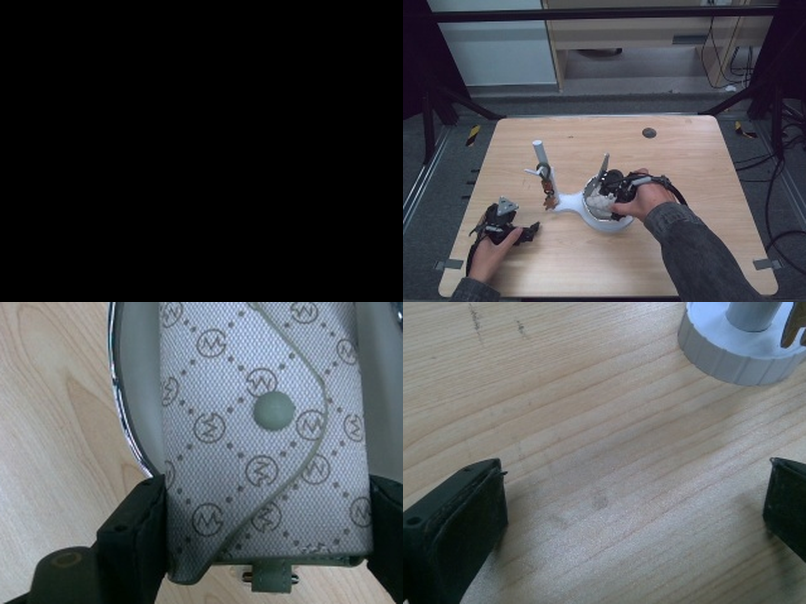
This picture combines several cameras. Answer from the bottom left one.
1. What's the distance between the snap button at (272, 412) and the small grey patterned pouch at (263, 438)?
0.7 centimeters
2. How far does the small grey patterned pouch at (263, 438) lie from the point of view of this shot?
8.0 centimeters
